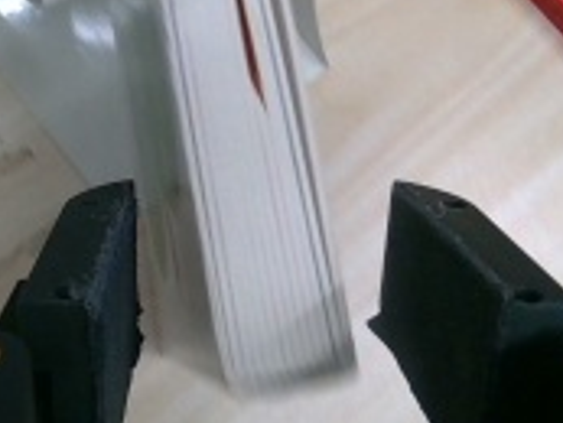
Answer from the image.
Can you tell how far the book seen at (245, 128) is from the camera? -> About 11.8 cm from the camera.
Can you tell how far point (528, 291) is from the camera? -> About 7.6 cm from the camera.
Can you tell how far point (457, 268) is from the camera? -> About 8.5 cm from the camera.
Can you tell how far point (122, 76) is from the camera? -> About 21.4 cm from the camera.
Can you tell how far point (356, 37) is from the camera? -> About 23.9 cm from the camera.
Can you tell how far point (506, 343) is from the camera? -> About 7.6 cm from the camera.
